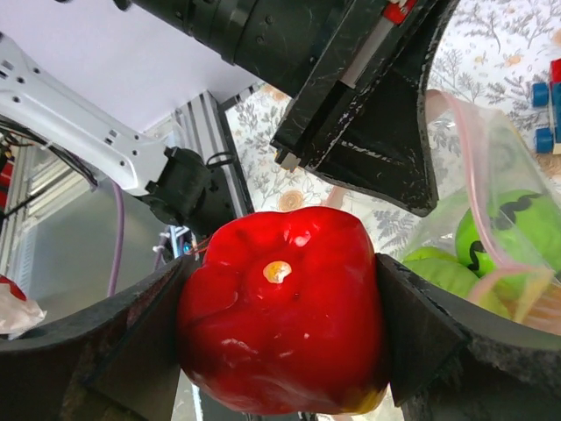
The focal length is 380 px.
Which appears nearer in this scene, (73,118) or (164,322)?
(164,322)

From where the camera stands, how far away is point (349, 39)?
0.141 m

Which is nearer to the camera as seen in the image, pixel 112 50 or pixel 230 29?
pixel 230 29

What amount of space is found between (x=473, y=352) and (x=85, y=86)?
0.772m

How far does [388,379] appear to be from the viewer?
11.4cm

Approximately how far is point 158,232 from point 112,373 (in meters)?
0.574

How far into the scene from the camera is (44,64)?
63.6 cm

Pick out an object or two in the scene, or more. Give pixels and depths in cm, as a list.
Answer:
- red toy pepper (282, 307): 10.6 cm

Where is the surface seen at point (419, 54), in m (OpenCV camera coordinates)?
(0.057, -0.064, 0.156)

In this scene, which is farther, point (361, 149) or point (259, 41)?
point (361, 149)

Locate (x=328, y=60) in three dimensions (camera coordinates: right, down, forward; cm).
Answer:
(1.9, -5.8, 14.7)

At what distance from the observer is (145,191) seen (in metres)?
0.441

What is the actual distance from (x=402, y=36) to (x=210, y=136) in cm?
56.6

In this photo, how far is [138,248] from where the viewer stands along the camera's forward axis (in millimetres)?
630

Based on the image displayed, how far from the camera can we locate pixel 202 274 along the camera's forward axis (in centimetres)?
12.1

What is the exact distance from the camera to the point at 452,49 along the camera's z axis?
0.528 m

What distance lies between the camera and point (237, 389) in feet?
0.340

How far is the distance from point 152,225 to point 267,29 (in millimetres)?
541
